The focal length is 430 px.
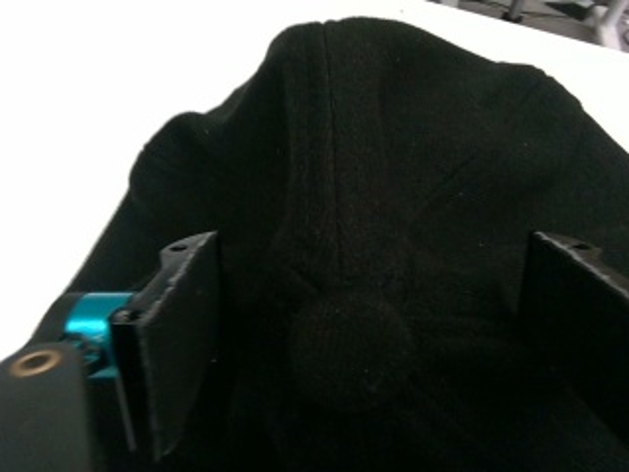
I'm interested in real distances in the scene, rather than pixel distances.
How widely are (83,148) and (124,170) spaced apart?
3.1 centimetres

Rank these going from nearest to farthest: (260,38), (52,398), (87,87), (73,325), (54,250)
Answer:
(52,398) < (73,325) < (54,250) < (87,87) < (260,38)

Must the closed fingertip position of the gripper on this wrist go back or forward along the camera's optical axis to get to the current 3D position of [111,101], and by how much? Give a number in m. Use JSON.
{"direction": "forward", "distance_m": 0.153}

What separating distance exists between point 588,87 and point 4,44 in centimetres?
40.9

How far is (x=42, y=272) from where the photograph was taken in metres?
0.193

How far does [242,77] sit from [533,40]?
0.764 ft

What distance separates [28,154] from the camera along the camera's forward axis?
0.236 meters

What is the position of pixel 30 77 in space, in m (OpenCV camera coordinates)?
(-0.181, -0.101, 0.277)

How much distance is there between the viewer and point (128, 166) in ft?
0.764

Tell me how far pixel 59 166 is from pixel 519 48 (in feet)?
1.073

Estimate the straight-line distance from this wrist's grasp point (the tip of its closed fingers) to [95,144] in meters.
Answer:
0.196

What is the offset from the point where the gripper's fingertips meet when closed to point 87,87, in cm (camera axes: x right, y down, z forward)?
(-15.5, -10.0, 16.0)

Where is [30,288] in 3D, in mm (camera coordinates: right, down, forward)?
(-123, 23, 188)

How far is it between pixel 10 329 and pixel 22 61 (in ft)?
0.659

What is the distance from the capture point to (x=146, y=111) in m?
0.261

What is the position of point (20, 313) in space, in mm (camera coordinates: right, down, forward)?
(-123, 32, 181)

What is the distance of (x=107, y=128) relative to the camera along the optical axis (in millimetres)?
250

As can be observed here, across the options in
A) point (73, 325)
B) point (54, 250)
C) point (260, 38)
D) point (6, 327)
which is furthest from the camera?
point (260, 38)

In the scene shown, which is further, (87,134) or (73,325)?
(87,134)

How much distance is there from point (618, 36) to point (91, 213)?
6.766 ft

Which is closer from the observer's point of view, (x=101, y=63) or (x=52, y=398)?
(x=52, y=398)

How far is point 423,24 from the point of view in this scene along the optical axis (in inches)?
13.21

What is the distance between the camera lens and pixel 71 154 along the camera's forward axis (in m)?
0.237

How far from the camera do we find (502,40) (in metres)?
0.328

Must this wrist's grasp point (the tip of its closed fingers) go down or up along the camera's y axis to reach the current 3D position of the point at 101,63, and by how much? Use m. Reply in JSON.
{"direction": "up", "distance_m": 0.121}

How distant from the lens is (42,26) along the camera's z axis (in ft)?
1.026

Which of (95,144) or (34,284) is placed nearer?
(34,284)
